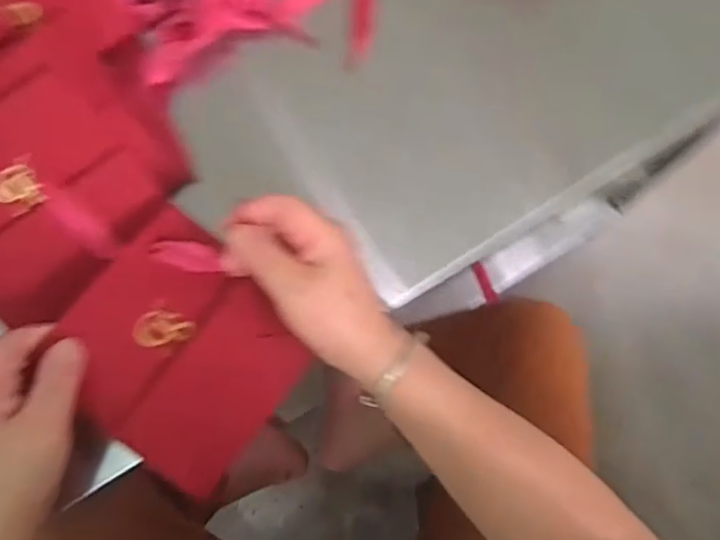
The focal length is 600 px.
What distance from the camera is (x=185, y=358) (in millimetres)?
394

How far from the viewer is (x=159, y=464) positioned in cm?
37.8

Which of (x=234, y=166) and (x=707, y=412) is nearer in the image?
(x=234, y=166)

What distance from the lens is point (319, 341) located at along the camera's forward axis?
0.353 meters

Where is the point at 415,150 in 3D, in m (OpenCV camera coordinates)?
(0.059, -0.126, 0.635)

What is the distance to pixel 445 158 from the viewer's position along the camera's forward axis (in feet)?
2.122

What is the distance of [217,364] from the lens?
0.400 m

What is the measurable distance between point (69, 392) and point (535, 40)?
514mm

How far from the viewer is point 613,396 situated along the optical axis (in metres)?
1.170

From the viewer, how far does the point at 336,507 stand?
113.9 centimetres

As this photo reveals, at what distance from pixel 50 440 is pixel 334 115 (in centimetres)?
37.8

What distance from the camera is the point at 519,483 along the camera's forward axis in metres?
0.347

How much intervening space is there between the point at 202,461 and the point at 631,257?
995 mm

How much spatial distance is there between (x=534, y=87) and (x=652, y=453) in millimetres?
837

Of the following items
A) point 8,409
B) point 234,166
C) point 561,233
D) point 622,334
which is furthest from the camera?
point 622,334

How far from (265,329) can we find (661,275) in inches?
38.44

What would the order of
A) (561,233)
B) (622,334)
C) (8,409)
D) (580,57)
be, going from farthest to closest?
(622,334) > (561,233) > (580,57) > (8,409)

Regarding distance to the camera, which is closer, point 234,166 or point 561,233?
point 234,166

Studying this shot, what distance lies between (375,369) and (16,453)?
20.8 cm

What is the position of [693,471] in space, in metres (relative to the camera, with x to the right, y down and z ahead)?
(0.622, 0.376, 1.124)

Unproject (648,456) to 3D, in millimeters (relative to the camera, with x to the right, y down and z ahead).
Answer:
(548, 355, 1145)

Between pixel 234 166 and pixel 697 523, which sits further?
pixel 697 523

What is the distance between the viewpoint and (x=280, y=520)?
1.125 meters
